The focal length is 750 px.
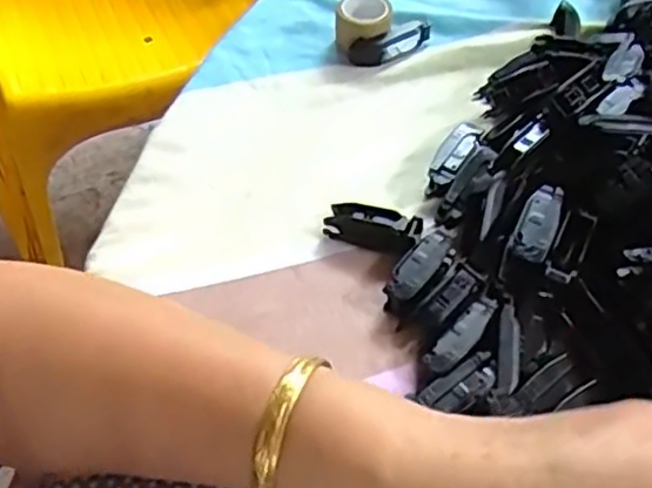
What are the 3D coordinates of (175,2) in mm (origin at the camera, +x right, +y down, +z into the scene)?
(-262, -422, 1306)

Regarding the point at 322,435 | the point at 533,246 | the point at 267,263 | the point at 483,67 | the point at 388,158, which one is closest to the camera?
the point at 322,435

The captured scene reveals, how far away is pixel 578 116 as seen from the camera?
382 millimetres

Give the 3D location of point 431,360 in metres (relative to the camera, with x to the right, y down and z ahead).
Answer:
(0.046, 0.051, 0.327)

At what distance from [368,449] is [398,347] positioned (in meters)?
0.121

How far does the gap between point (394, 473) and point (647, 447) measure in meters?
0.071

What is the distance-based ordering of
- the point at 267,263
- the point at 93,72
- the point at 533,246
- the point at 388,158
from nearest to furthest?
the point at 533,246, the point at 267,263, the point at 388,158, the point at 93,72

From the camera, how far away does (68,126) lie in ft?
3.460

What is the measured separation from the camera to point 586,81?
15.80 inches

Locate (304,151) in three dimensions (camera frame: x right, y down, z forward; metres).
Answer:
(-0.012, -0.052, 0.421)

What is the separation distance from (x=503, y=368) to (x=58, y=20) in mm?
1234

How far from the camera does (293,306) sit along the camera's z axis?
0.354 m

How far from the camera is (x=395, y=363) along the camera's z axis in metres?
0.336

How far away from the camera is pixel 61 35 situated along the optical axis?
4.444 ft

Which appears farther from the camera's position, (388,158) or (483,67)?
(483,67)

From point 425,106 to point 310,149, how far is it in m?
0.076

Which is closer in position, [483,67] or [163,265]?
[163,265]

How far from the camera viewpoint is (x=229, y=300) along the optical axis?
1.186 ft

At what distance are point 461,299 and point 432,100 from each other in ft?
0.495

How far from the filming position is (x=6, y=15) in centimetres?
130.3

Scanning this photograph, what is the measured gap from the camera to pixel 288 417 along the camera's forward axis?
23.8cm

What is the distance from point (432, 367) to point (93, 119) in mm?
840

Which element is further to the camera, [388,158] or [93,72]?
[93,72]
